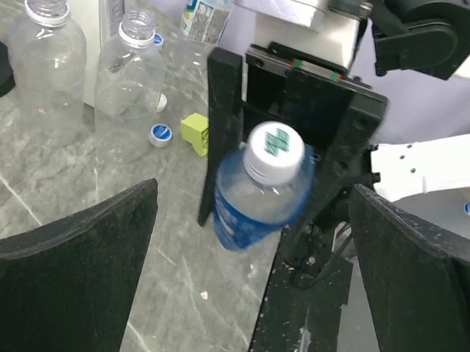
If we keep only the pixel columns to the left of the white cap seen at (276, 148)'s center, is the yellow-green block seen at (194, 126)'s center kept? Yes
If a scanner bar swept this photo starting at its right side, which would it pass over later, the white cap seen at (276, 148) or the yellow-green block seen at (194, 126)? The yellow-green block
Someone ordered these by distance from the lens, farthest first: the white cap seen at (276, 148), then the yellow-green block seen at (194, 126). Is that correct or wrong? Wrong
